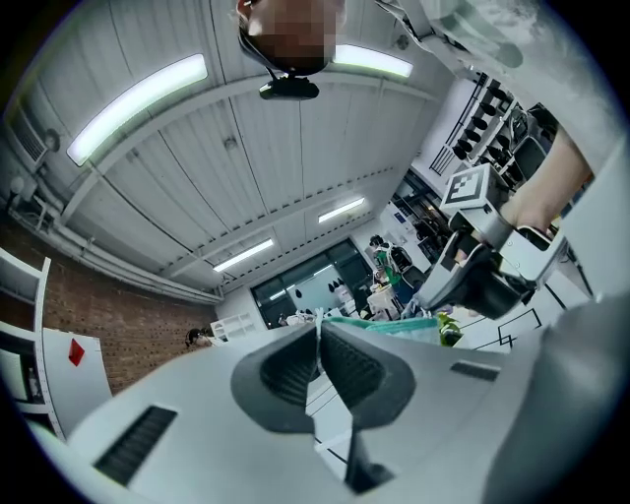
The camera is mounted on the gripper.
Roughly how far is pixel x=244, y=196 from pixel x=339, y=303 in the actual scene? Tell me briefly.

3.5 m or so.

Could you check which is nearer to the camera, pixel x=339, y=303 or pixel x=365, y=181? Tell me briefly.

Pixel x=365, y=181 is closer to the camera.

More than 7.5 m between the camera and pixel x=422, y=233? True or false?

False.

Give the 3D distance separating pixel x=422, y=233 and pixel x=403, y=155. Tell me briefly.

Somewhere around 3.1 m.

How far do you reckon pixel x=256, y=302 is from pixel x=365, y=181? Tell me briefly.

I get 4.1 m.

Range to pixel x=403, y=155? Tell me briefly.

2.9 m from the camera.

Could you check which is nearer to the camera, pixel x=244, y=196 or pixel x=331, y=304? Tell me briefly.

Pixel x=244, y=196.

